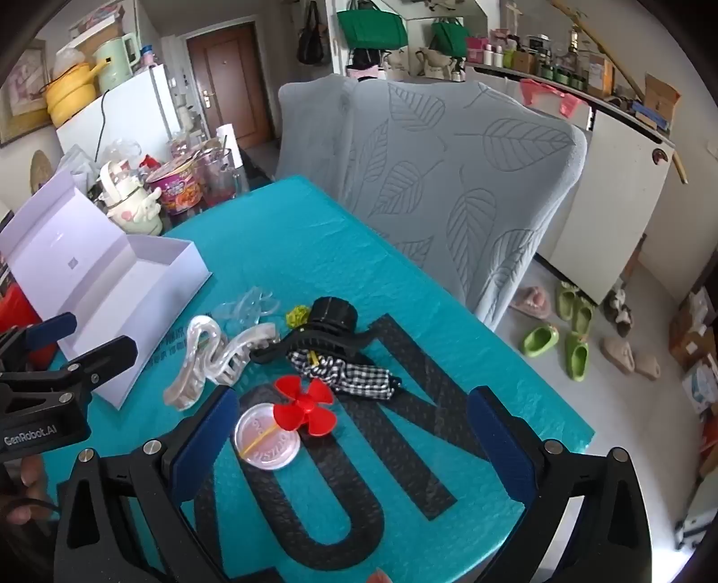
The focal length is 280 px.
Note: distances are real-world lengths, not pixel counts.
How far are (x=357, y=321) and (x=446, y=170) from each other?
11.51 inches

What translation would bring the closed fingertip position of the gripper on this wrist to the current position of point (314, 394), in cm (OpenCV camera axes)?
(-3.1, 3.1, 7.3)

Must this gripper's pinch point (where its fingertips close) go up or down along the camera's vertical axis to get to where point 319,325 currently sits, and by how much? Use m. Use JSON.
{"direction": "up", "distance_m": 0.020}

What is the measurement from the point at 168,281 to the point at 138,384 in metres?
0.13

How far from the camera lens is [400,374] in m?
0.23

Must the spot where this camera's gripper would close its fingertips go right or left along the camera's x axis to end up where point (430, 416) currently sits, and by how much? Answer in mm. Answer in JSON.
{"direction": "right", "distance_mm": 59}

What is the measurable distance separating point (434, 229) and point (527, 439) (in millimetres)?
400

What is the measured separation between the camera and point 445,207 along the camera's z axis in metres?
0.40

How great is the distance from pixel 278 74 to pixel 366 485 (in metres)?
3.76

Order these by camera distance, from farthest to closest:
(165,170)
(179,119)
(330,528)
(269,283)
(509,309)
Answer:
(509,309) → (179,119) → (165,170) → (269,283) → (330,528)

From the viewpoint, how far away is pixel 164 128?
71.4cm

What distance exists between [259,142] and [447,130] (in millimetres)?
3923

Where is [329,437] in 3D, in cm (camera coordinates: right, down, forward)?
(-1.8, 10.3, 19.9)

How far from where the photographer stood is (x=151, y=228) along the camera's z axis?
416mm

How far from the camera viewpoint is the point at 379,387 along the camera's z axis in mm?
202

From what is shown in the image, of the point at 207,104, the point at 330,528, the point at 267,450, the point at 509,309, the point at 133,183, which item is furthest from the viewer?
the point at 207,104

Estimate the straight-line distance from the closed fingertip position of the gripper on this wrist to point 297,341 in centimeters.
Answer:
9.8

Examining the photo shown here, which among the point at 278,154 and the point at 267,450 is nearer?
the point at 267,450

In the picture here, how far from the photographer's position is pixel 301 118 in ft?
2.46

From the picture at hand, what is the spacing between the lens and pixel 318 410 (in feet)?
0.64

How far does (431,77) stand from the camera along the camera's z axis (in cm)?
157.7

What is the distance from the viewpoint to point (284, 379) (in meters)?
0.20

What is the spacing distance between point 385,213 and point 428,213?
3.65 inches

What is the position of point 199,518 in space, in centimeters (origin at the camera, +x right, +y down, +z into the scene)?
(-12.7, 17.5, 15.0)

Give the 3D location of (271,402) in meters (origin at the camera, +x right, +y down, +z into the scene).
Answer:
(-0.071, 0.083, 0.221)

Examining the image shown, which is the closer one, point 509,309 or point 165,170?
point 165,170
